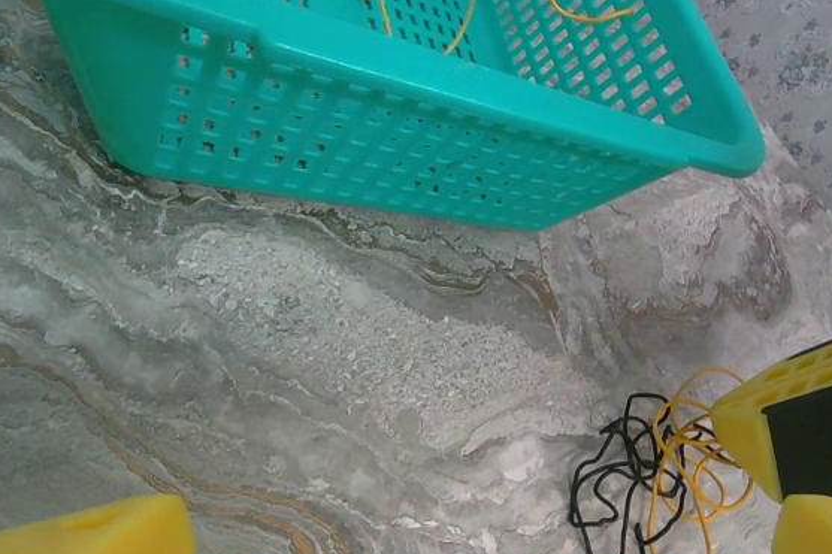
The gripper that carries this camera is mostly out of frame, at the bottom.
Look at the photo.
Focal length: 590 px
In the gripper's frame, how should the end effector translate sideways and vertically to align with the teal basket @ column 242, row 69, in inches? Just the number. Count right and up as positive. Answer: [-2.4, 2.5]
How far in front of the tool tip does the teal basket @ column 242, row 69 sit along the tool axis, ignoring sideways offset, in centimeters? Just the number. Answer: 9.2
